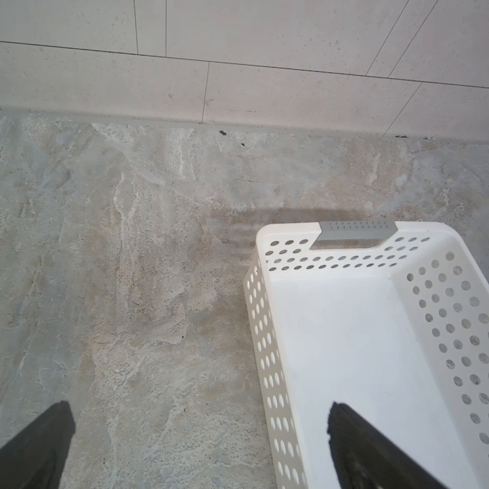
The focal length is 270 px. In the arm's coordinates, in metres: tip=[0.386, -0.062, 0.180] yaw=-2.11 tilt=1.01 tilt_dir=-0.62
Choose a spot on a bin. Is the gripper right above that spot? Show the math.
Bin: pixel (261, 254)
Going straight down, the gripper lands at: (184, 413)
Offset right in the picture ≈ 0.057 m
Offset up in the picture ≈ 0.107 m
Picture right, in the arm's axes = (cos(yaw), sin(yaw)) = (cos(-2.11), sin(-2.11)) = (-0.513, -0.858)
Picture up, in the arm's axes = (-sin(yaw), cos(yaw)) = (0.858, -0.513)
Move = offset right * picture right + offset up * picture up = 0.057 * (-0.513, -0.858) + 0.107 * (0.858, -0.513) = (0.063, -0.104) m
Target = tip + move = (0.386, -0.062) + (0.063, -0.104) = (0.449, -0.166) m
Distance to move = sqrt(0.063^2 + (-0.104)^2) = 0.122 m
Lined up (within 0.02 m)? 0.122 >= 0.02, so no
